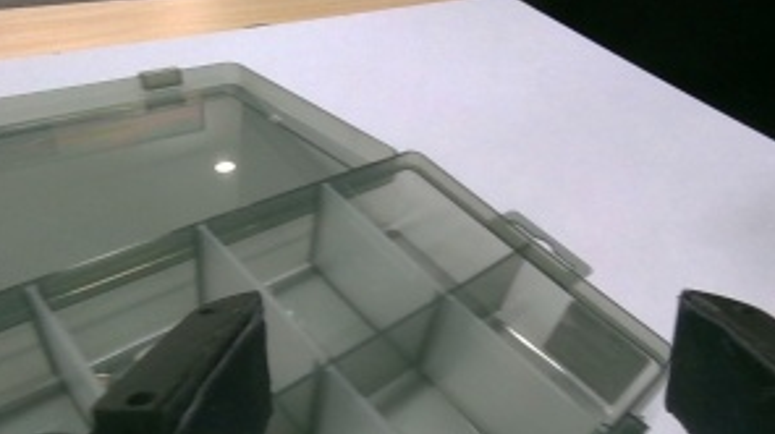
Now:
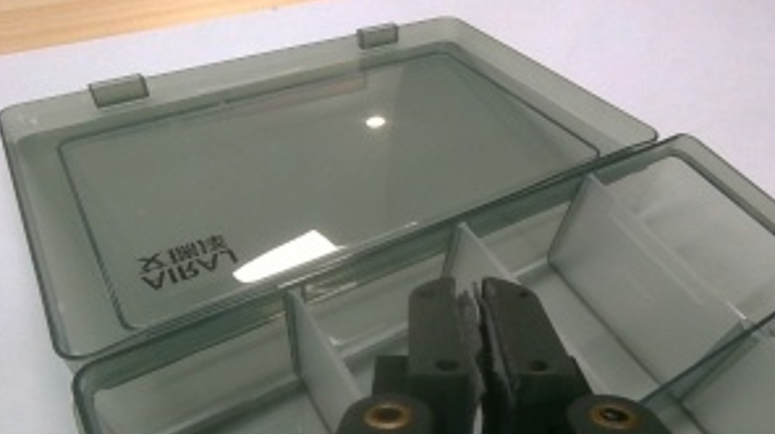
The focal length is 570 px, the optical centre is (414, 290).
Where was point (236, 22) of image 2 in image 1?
[14, 65]
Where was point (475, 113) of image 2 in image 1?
[252, 144]
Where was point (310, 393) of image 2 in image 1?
[70, 393]
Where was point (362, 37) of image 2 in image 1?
[144, 80]
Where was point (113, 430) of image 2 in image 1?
out of view
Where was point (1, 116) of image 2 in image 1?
out of view
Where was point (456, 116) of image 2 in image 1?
[234, 147]
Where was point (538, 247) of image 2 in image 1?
[300, 254]
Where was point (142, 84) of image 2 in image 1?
out of view
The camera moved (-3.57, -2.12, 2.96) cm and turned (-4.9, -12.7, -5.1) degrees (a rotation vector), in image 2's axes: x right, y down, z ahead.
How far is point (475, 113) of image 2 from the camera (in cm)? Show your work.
Match in image 1: (252, 144)
Lens distortion: small
With the camera's turn undone = (252, 144) rotated by (4.9, 12.7, 5.1) degrees = (395, 88)
Disparity in x = 395 - 475 = -80 px
Pixels from centre = 395 - 414 = -19 px
Depth = (focal length · move right - pixels from centre · move ahead) / disparity = (570 · (-3.57) - (-19) · 2.96) / (-80) = (-2034.9 - (-56.24)) / (-80) = -1978.66 / (-80) = 24.7 cm
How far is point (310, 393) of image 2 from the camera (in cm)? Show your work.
Match in image 1: (70, 393)
Lens distortion: small
With the camera's turn undone = (70, 393) rotated by (4.9, 12.7, 5.1) degrees = (222, 313)
Disparity in x = 222 - 310 = -88 px
Pixels from centre = 222 - 414 = -192 px
Depth = (focal length · move right - pixels from centre · move ahead) / disparity = (570 · (-3.57) - (-192) · 2.96) / (-88) = (-2034.9 - (-568.32)) / (-88) = -1466.58 / (-88) = 16.7 cm
